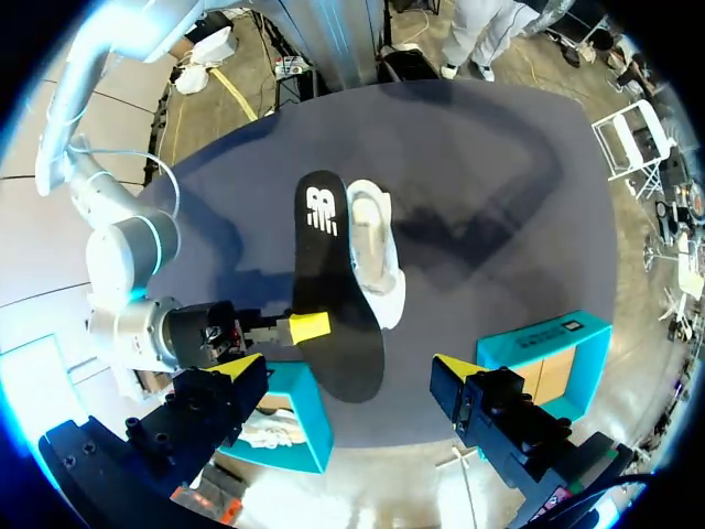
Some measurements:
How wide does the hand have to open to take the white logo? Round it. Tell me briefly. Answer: roughly 1 inch
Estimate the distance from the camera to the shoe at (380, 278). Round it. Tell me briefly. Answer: The camera is 15 inches from the shoe at (380, 278).
